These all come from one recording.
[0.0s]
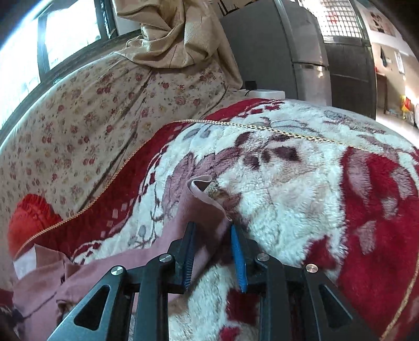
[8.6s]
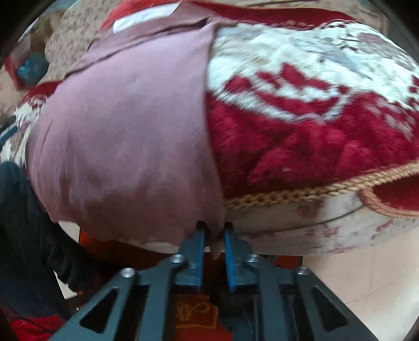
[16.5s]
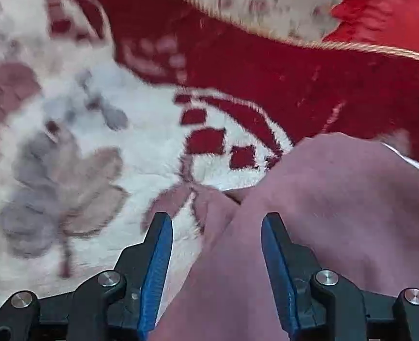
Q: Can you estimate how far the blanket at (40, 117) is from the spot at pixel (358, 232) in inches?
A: Close to 11.3 inches.
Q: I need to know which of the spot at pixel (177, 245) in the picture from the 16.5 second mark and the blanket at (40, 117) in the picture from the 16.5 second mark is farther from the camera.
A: That's the blanket at (40, 117) in the picture from the 16.5 second mark.
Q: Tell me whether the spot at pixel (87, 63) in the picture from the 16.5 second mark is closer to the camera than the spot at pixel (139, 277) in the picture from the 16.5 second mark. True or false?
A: False
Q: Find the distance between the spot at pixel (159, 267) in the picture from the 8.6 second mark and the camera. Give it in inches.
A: About 2.7 inches.
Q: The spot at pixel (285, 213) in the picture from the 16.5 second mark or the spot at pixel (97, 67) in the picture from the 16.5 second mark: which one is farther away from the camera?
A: The spot at pixel (97, 67) in the picture from the 16.5 second mark sits farther back.
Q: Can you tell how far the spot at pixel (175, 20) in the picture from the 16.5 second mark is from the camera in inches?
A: 12.8 inches or so.
